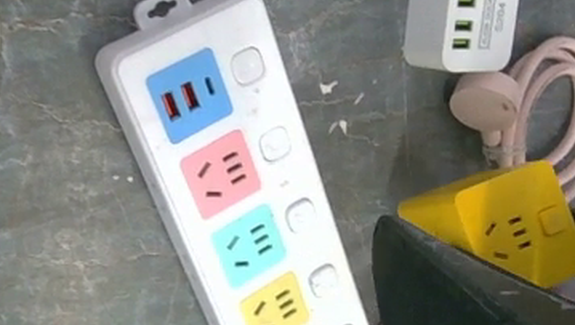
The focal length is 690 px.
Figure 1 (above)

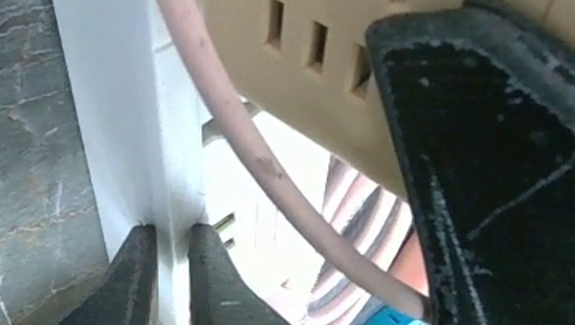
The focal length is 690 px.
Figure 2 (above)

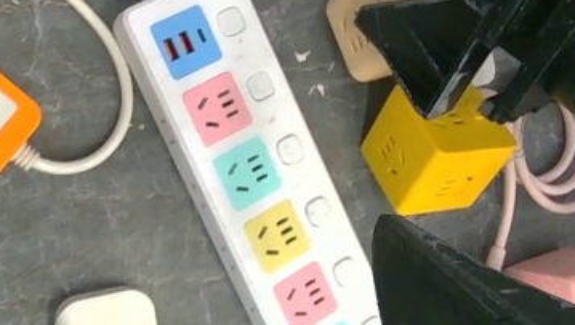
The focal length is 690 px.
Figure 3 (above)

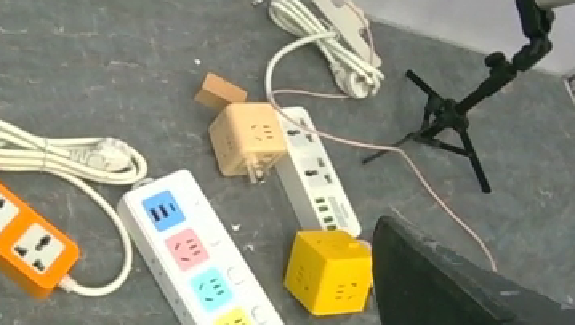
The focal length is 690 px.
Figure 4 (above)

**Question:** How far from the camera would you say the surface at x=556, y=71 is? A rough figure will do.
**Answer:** 116 cm

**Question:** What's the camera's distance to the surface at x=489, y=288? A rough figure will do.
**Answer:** 11 cm

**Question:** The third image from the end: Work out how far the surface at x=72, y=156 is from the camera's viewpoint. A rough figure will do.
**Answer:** 15 cm

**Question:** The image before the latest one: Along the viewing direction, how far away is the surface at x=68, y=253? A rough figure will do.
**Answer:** 39 cm

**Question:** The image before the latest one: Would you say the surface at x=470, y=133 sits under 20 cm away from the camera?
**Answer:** no

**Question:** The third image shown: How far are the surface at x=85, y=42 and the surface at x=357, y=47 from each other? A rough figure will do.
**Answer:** 17 cm

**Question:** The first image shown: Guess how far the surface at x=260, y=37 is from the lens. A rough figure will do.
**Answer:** 32 cm

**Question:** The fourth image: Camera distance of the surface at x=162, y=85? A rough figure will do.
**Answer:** 74 cm

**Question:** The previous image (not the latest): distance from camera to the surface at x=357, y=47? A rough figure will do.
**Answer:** 44 cm

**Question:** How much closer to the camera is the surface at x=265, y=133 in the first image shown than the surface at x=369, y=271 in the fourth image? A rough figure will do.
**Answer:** 33 cm

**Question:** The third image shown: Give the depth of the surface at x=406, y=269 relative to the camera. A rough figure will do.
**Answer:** 13 cm

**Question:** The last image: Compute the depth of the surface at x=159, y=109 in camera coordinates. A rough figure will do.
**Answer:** 72 cm

